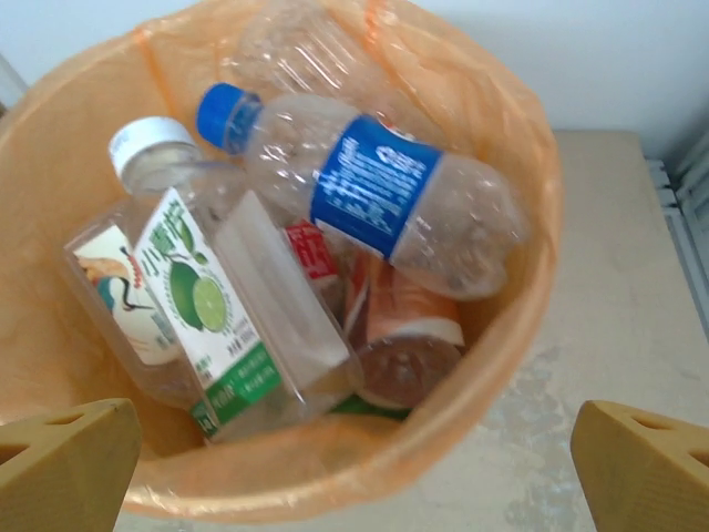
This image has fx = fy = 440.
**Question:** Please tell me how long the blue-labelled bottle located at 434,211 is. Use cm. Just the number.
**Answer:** 15.3

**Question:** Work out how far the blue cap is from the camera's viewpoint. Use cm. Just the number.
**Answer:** 20.2

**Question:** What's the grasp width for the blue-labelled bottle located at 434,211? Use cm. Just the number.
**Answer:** 5.4

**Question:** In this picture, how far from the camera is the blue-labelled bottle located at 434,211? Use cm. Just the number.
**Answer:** 17.5

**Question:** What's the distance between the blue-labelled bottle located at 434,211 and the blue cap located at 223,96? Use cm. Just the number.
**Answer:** 11.2

